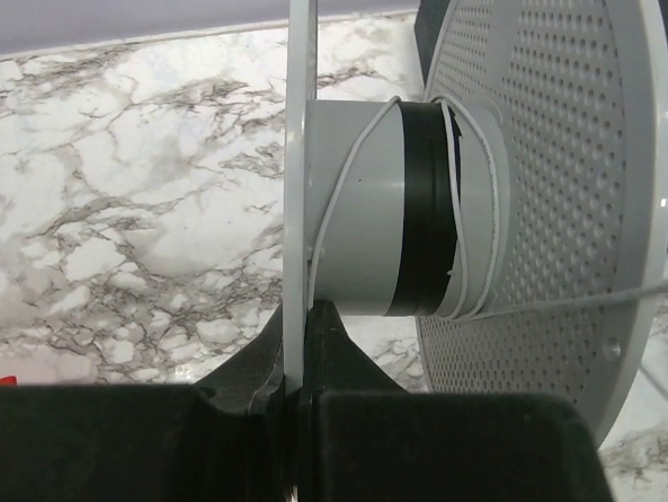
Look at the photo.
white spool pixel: [362, 212]
